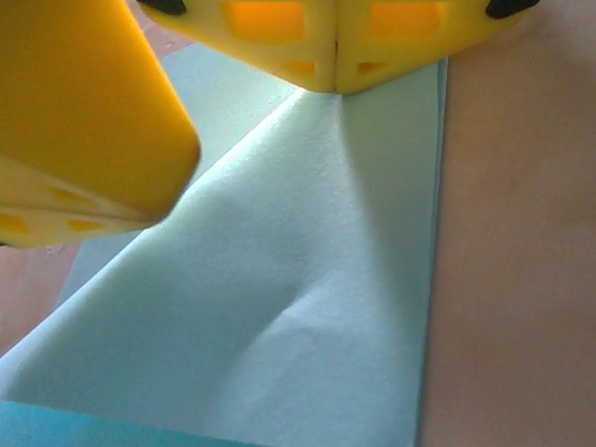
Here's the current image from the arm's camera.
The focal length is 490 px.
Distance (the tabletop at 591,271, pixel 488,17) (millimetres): 36
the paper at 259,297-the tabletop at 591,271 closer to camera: tabletop
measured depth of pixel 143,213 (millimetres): 75
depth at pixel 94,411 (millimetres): 92
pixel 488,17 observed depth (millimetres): 63
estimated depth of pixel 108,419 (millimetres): 88
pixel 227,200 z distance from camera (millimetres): 98
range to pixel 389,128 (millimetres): 79
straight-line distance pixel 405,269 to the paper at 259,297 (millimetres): 26
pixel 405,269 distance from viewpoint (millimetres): 64
